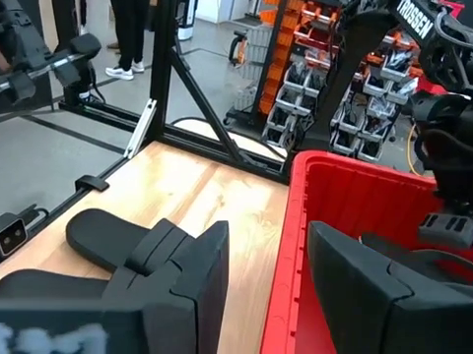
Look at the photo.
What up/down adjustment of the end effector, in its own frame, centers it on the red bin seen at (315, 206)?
down 16.4 cm
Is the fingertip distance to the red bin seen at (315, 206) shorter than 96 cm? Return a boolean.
true
